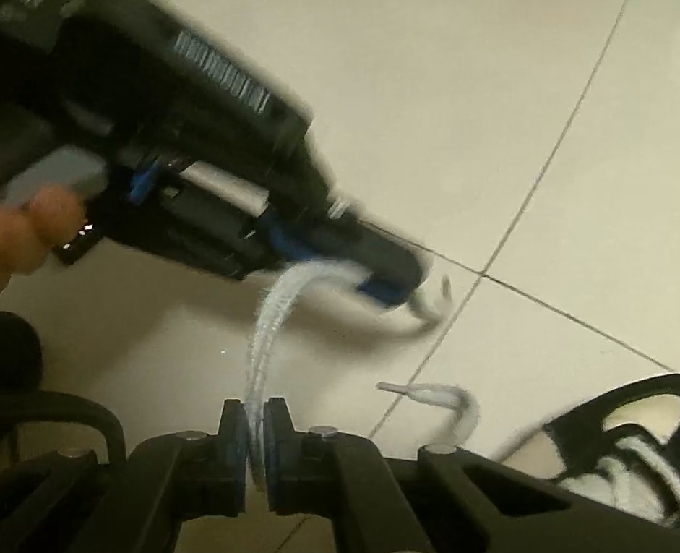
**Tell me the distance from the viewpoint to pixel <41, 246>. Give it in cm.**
16 centimetres

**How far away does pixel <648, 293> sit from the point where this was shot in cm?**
28 centimetres

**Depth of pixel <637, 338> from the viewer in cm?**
27 centimetres

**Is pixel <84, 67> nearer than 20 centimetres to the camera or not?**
yes

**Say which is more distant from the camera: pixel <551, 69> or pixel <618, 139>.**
pixel <551, 69>

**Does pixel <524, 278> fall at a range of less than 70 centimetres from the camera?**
yes

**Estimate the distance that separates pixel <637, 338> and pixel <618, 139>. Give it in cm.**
17 centimetres

